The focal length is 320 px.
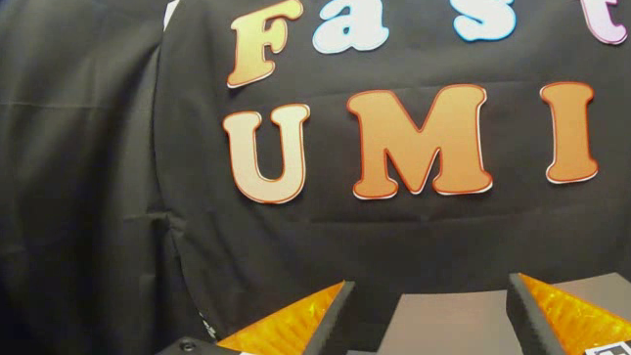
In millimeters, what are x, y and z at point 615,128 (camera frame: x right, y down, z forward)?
(770, -142, 557)

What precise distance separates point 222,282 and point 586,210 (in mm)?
1159

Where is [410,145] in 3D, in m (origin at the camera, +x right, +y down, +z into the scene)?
(0.234, -0.092, 0.770)

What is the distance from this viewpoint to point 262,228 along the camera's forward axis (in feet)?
3.137

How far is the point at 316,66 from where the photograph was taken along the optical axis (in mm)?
894

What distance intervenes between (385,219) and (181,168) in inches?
28.53

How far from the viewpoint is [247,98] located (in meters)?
0.988

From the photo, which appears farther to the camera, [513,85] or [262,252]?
[262,252]

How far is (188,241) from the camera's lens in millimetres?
1054

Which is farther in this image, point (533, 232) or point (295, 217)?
point (295, 217)

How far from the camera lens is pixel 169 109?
1.093 m

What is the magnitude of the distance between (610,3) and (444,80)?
676 millimetres

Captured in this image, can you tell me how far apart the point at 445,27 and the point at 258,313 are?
1.174 metres

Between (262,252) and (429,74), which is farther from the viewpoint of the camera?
(262,252)

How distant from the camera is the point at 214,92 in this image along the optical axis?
3.455 ft

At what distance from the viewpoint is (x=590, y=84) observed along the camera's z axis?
22.95 inches

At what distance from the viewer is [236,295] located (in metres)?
1.040

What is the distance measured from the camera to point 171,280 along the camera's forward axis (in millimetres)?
1036

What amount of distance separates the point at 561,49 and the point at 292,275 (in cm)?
107.0

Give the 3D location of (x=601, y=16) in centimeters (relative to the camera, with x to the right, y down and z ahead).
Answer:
(79.7, -56.8, 54.8)

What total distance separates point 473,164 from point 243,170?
0.660 m
